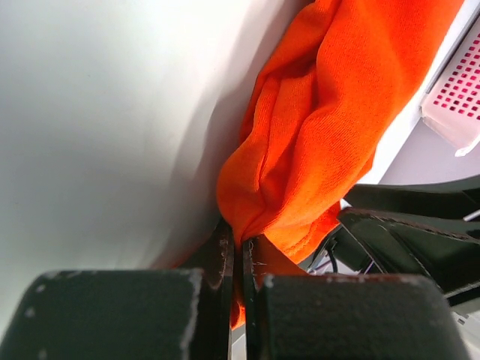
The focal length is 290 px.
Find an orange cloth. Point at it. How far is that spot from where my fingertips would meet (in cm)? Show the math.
Where the fingertips would meet: at (238, 217), depth ≈ 14.9 cm
Orange cloth: at (350, 60), depth ≈ 10.2 cm
Ahead = object depth - fingertip depth = 10.2 - 14.9 = -4.7 cm
Right of the fingertips ≈ 4.0 cm
Down from the fingertips ≈ -6.1 cm
Straight-line distance = √(ahead² + right² + down²) = √((-4.7)² + 4.0² + (-6.1)²) = 8.7 cm
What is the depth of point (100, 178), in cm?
7.8
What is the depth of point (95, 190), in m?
0.079
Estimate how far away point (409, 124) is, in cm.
57.3
